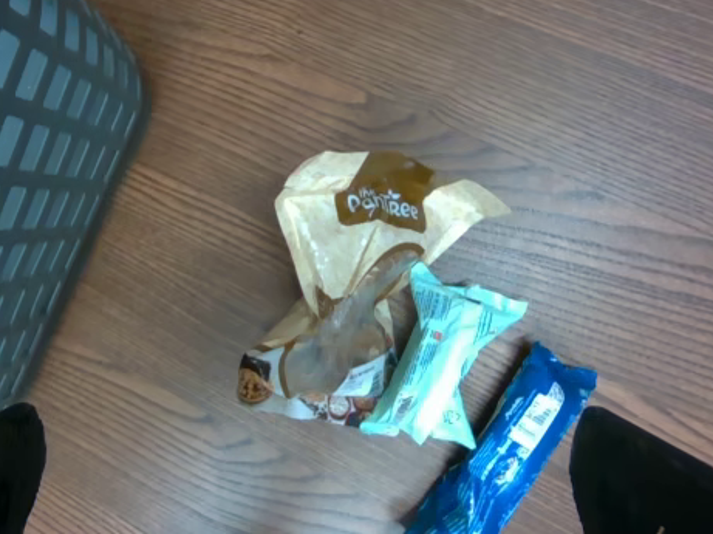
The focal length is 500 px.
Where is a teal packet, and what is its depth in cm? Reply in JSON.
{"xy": [466, 314], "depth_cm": 33.3}
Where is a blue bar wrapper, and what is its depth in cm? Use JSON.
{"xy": [480, 489], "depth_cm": 34.0}
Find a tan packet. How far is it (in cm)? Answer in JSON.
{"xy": [373, 215], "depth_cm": 31.2}
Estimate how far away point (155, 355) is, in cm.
41.6
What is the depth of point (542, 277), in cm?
36.6
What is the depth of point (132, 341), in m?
0.419
